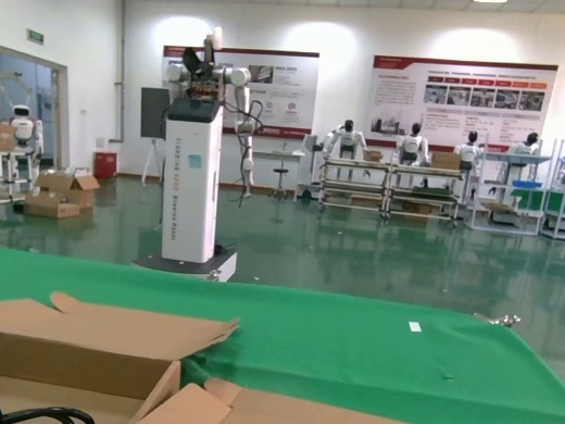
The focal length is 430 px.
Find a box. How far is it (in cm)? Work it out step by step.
Location: (442, 160)
Endpoints: (432, 158), (459, 162)
Span in pixels = √((459 − 432)² + (162 − 158)²) = 27 px
Actual span ≈ 35.3 cm
Distance = focal length × actual span ÷ span in pixels = 430 × 35.3 ÷ 27 = 562.2 cm
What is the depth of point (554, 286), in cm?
364.5
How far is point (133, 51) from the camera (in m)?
6.636
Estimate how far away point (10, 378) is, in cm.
48.3
